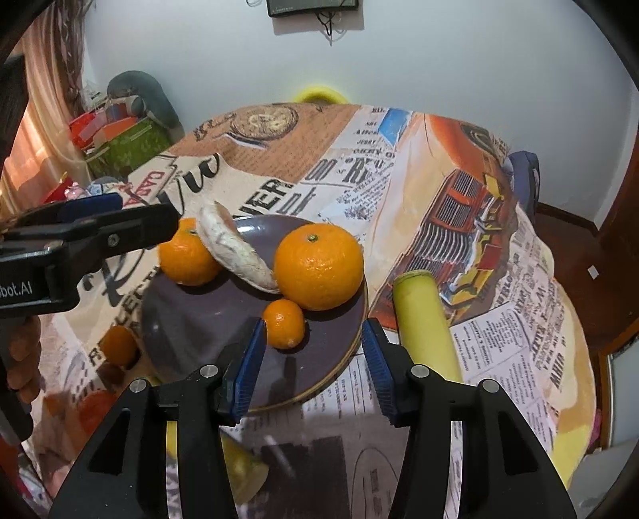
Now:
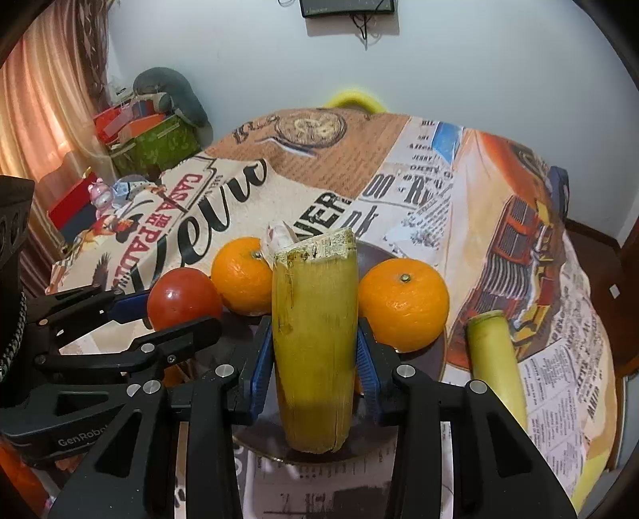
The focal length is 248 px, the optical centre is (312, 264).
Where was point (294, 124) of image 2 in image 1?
[248, 120]
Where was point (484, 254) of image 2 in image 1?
[418, 223]
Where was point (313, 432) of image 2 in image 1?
hidden
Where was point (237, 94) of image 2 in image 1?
[206, 94]
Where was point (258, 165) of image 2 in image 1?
[211, 158]
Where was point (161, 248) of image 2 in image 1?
hidden
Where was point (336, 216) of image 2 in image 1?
[278, 198]
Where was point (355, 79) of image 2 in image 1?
[320, 75]
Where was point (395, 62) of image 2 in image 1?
[360, 56]
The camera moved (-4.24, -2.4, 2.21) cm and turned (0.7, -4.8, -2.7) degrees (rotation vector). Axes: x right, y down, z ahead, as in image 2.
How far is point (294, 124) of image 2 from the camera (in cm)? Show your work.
In image 1: (248, 120)
Lens distortion: too large to triangulate
Estimated depth ≈ 39.7 cm
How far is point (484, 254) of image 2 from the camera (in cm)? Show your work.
In image 1: (418, 223)
Lens distortion: too large to triangulate
Estimated depth ≈ 20.5 cm
